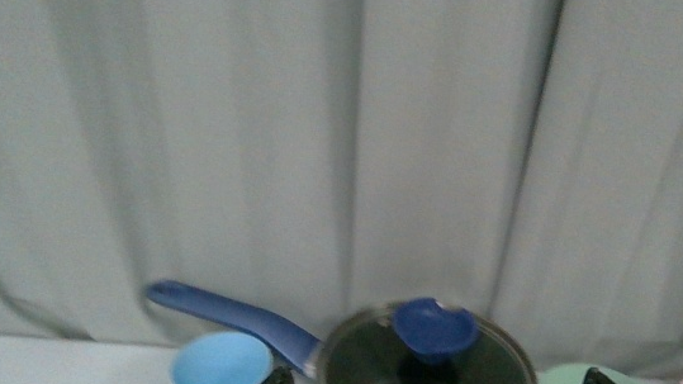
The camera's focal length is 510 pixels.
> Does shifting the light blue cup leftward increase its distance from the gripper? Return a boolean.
True
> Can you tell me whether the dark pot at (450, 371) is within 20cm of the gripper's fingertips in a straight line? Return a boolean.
False
